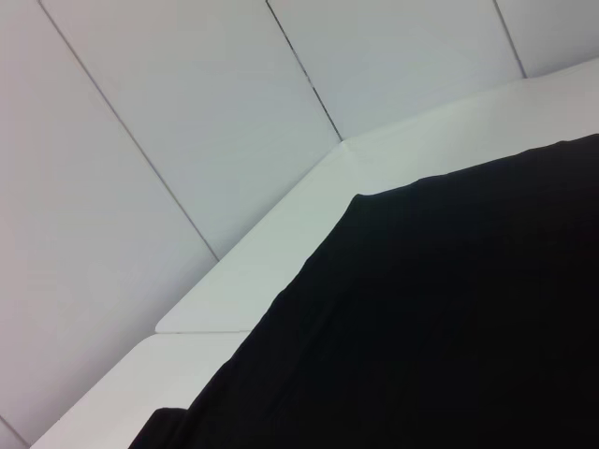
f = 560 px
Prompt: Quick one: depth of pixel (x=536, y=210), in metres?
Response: roughly 0.552 m

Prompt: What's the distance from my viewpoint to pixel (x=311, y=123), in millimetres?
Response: roughly 1137 mm

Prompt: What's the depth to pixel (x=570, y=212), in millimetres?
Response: roughly 517 mm

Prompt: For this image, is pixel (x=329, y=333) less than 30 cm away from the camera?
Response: nope

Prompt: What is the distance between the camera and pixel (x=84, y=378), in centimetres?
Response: roughly 81.5 cm

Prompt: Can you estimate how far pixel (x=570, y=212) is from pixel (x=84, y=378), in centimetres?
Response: roughly 66.9 cm

